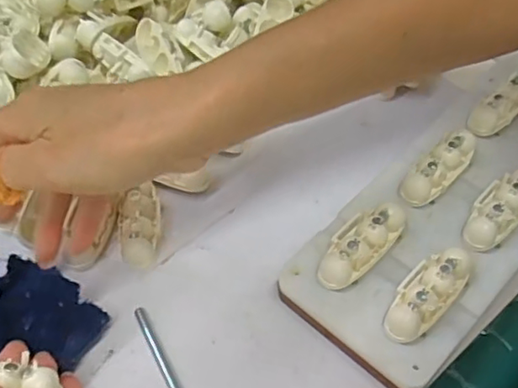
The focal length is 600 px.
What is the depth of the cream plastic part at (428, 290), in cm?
32.1
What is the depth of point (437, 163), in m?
0.359
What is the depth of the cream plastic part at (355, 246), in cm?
33.7
